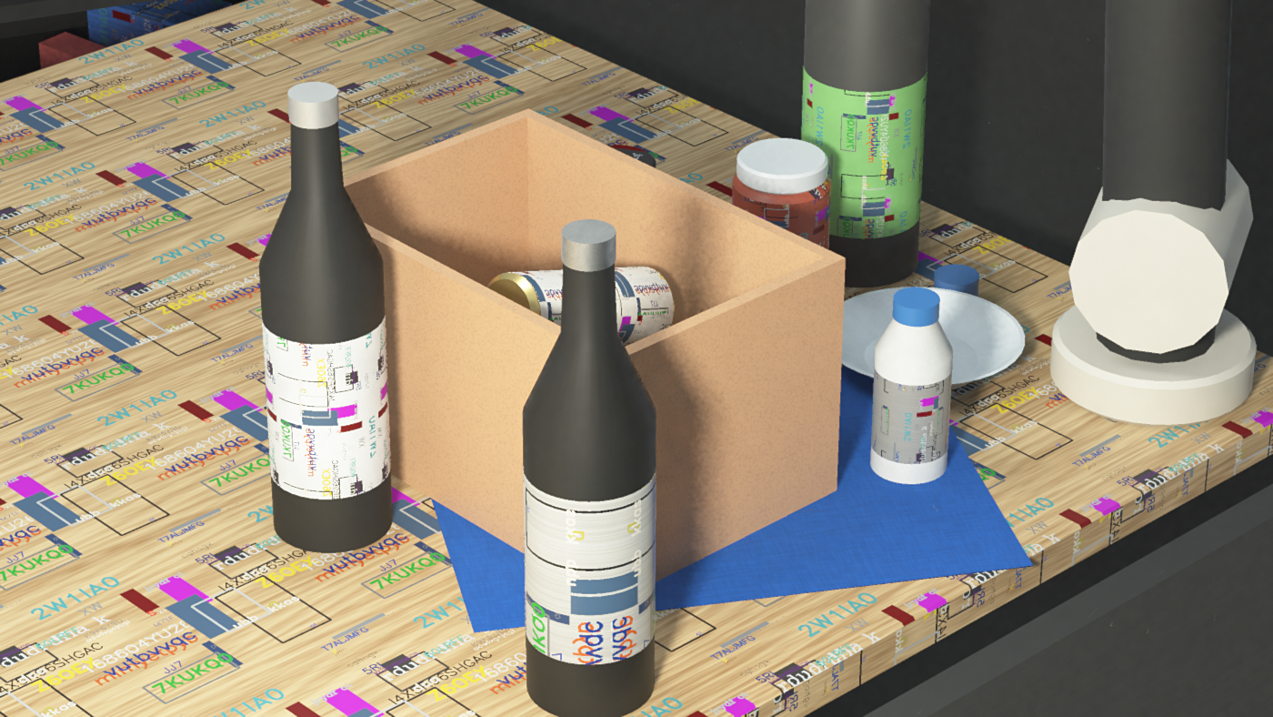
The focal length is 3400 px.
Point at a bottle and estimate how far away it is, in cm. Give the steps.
Position in the image: (589, 501)
Endpoints: (523, 468), (656, 468)
Apparent span = 656 - 523 = 133 px
Actual span ~ 7.5 cm
Distance = focal length * actual span / apparent span = 3400 * 7.5 / 133 = 191.7 cm
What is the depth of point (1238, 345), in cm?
231.1
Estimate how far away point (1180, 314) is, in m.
2.247
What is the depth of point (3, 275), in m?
2.470
